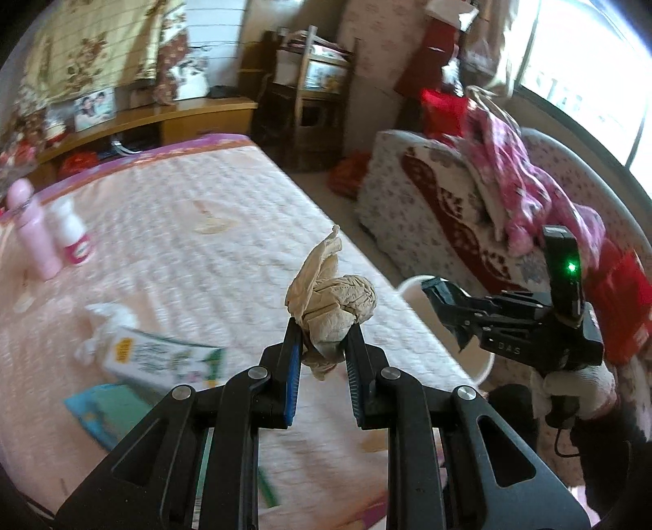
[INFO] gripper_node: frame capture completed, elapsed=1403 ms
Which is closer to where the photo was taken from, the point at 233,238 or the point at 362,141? The point at 233,238, it seems.
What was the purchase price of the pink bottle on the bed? The photo cannot show its price.
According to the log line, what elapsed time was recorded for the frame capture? 1403 ms
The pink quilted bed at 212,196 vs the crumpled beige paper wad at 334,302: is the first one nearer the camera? no
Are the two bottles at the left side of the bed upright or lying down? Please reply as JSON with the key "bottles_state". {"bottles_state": "upright"}
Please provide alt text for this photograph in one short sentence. A black gripper holds a crumpled, beige, paper-like item above a quilted bed in a cluttered room.
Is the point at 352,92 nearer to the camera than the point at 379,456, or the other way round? the point at 379,456
